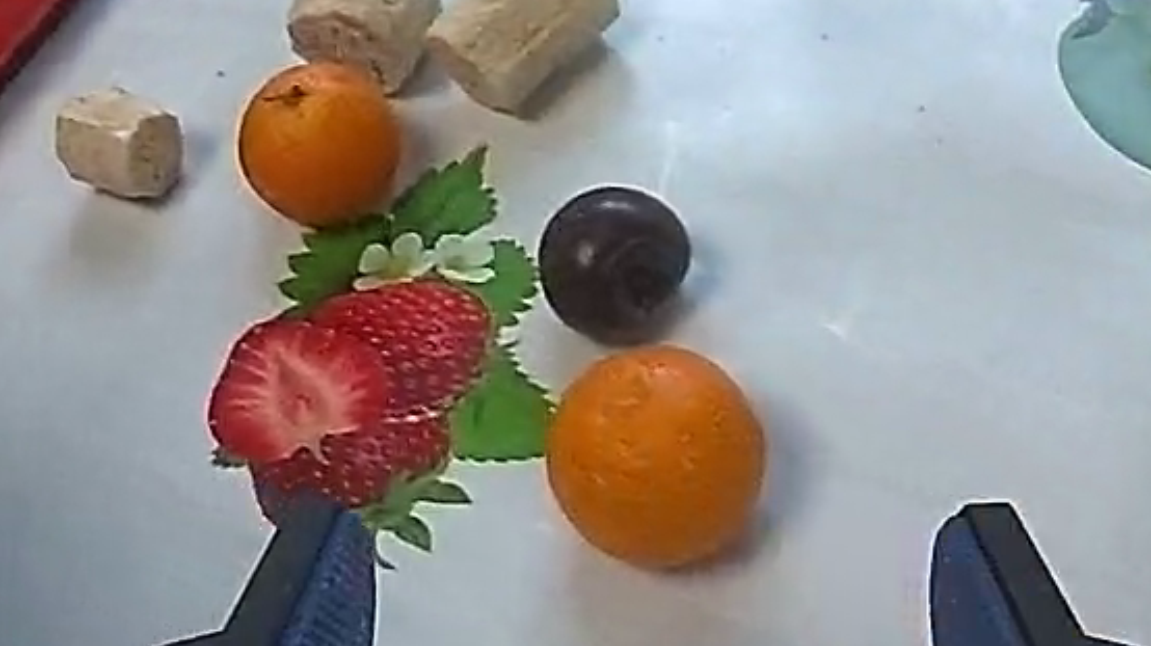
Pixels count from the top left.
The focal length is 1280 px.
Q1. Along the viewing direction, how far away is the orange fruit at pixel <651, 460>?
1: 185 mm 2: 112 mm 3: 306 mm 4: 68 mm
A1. 1

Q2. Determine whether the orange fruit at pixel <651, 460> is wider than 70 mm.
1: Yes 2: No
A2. 2

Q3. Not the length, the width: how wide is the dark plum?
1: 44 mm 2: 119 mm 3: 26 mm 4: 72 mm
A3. 3

